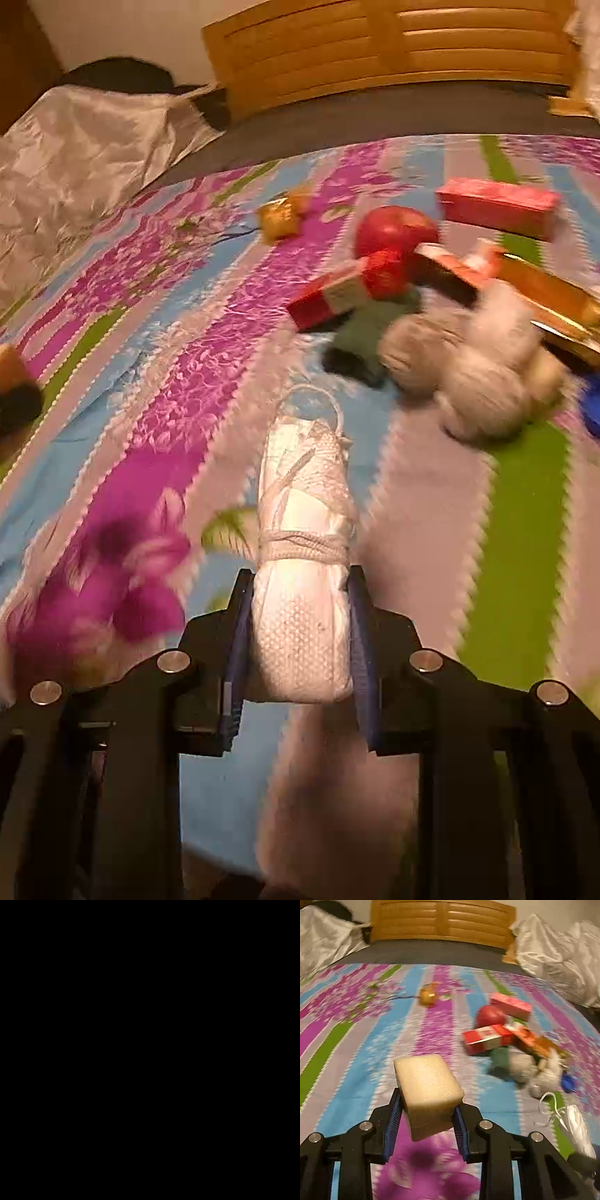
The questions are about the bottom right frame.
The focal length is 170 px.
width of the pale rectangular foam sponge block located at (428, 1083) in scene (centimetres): 3.2
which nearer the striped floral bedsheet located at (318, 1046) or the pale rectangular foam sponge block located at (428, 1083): pale rectangular foam sponge block
